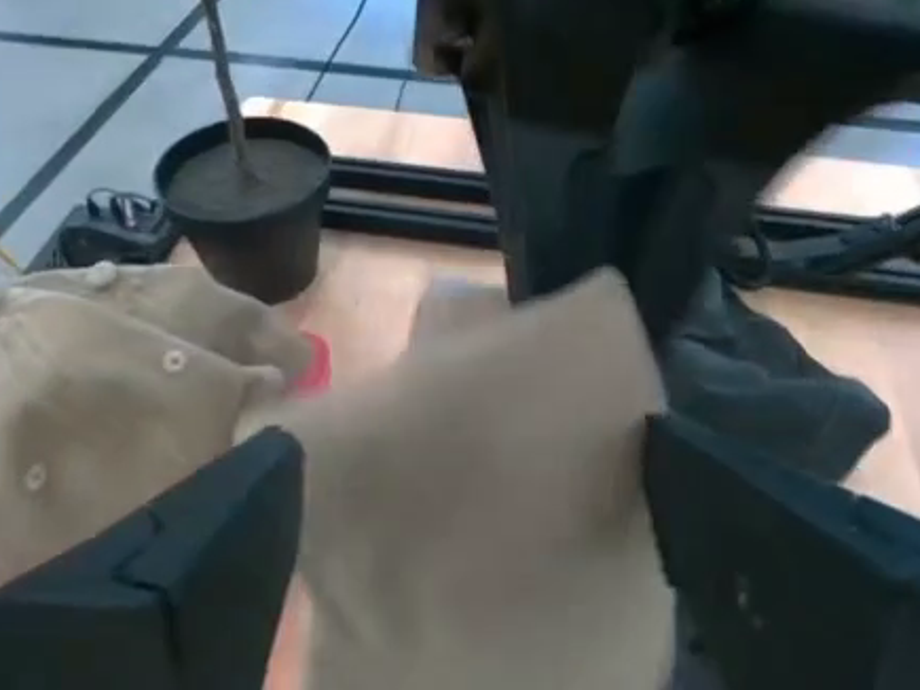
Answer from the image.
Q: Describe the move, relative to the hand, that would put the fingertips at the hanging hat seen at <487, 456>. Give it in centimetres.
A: Right by 0.3 cm, down by 0.2 cm and back by 0.3 cm
